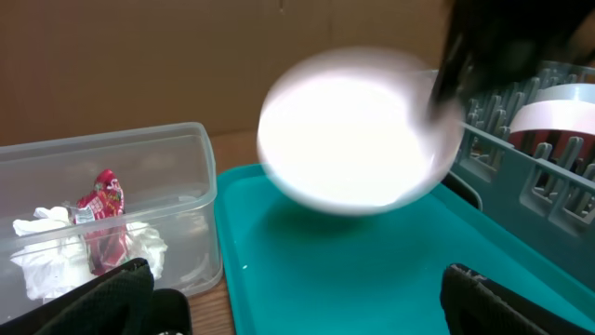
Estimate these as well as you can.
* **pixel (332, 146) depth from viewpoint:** 29.2 cm
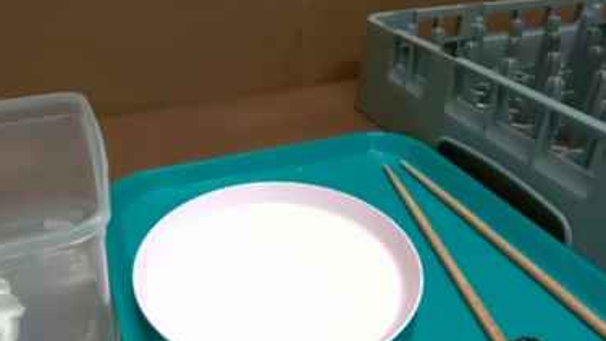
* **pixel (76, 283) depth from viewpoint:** 25.0 cm
